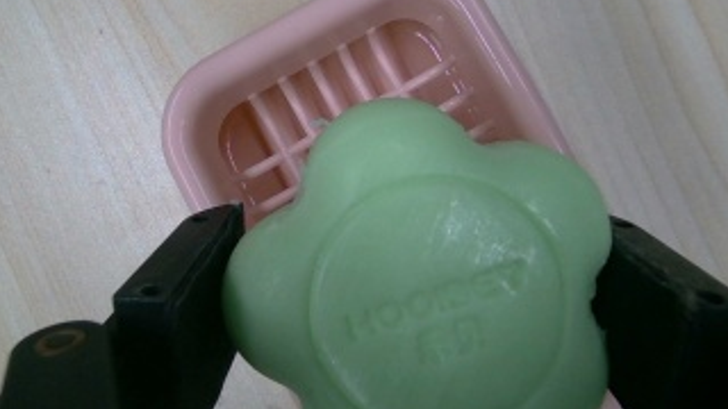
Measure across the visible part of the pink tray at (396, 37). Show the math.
True size ≈ 8.2 cm
Edges: (164, 128), (510, 50)
Size in the image = √((510 - 164)² + (128 - 50)²) = 355 px
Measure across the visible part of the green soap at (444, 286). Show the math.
True size ≈ 5.7 cm
Edges: (226, 286), (592, 286)
Size in the image = 592 - 226 = 366 px
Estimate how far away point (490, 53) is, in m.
0.114
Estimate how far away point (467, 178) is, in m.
0.071
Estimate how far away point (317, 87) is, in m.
0.132
